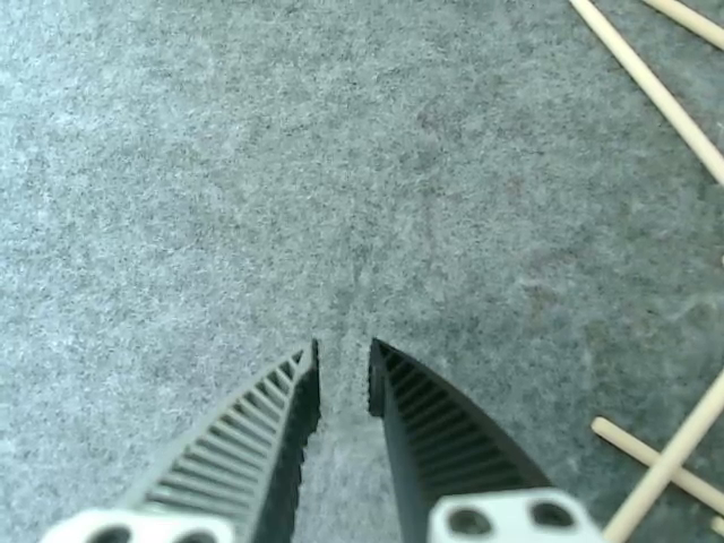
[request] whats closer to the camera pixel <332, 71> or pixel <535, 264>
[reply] pixel <535, 264>
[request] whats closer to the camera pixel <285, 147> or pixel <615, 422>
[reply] pixel <615, 422>
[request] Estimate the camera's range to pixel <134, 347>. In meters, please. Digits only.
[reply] 0.195
